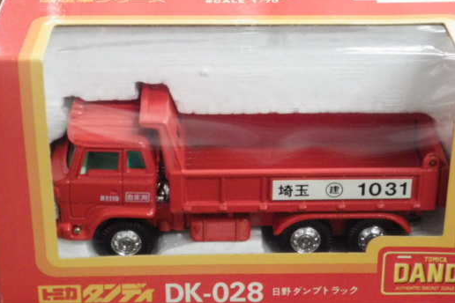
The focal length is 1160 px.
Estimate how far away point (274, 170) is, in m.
0.309
